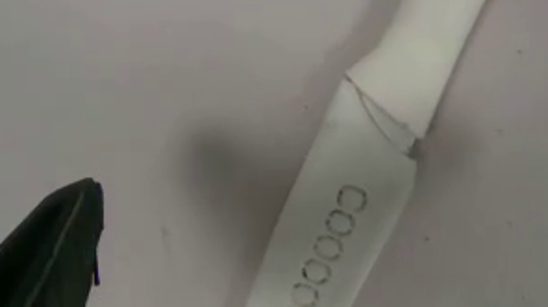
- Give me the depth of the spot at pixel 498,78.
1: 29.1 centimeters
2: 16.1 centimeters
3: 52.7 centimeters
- 2
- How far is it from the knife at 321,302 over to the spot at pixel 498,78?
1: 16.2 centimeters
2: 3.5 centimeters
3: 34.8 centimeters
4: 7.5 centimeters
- 4
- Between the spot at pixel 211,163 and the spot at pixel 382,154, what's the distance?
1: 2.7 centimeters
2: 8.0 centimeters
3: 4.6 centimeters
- 3
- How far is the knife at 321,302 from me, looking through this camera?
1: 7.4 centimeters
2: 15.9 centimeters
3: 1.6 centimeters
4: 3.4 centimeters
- 2
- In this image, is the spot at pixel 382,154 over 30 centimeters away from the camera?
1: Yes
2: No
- 2
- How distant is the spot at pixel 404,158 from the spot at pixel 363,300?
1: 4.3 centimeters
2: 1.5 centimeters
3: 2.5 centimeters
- 1
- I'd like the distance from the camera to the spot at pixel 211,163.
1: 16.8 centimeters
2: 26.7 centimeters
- 1
